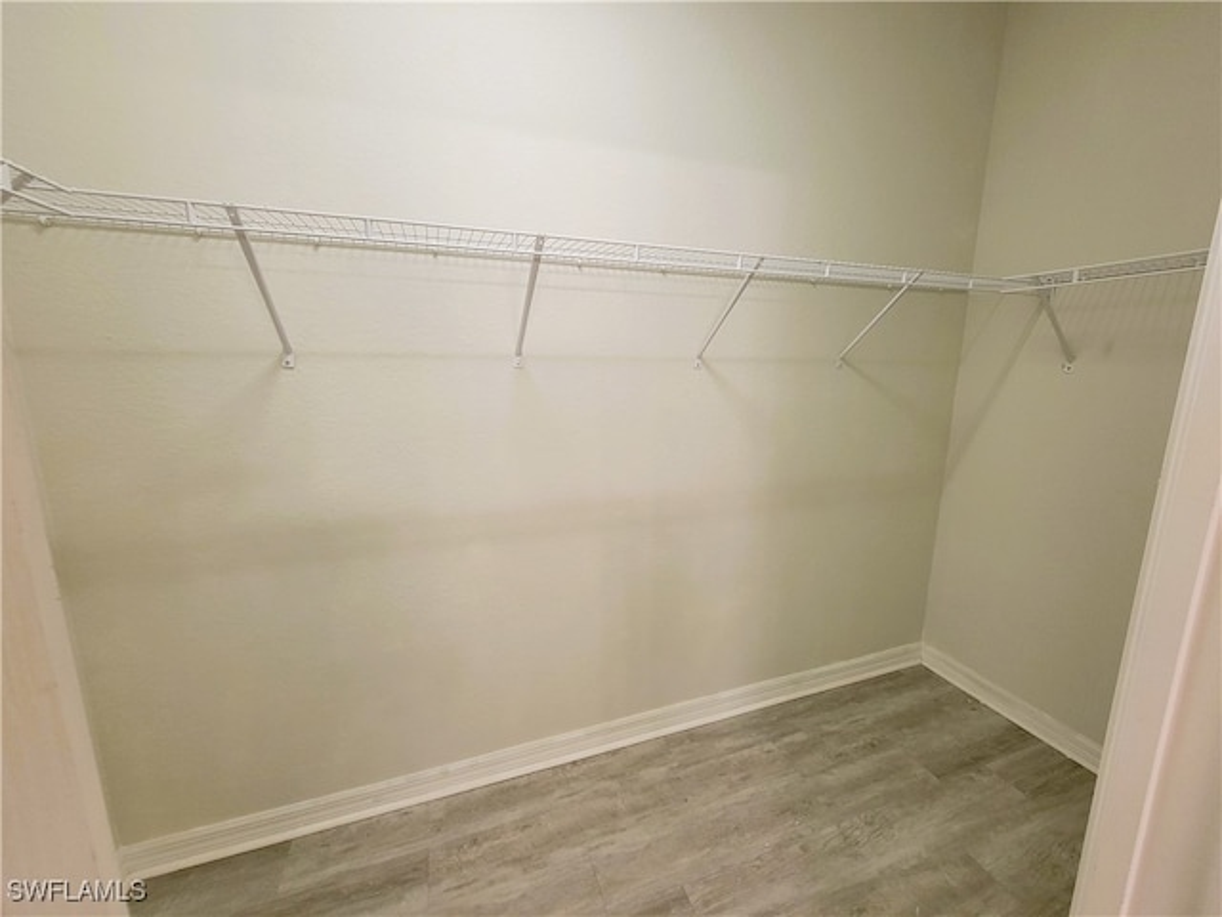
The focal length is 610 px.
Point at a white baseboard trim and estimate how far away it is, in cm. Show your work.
Location: (491, 770)
Edge pixels: (125, 868), (921, 650)
Span in pixels = √((921 − 125)² + (868 − 650)²) = 825 px
True span ≈ 207.8 cm
Distance = focal length × true span / span in pixels = 610 × 207.8 / 825 = 153.6 cm
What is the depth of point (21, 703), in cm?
57.5
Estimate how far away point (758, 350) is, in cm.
166.4
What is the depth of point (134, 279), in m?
1.15
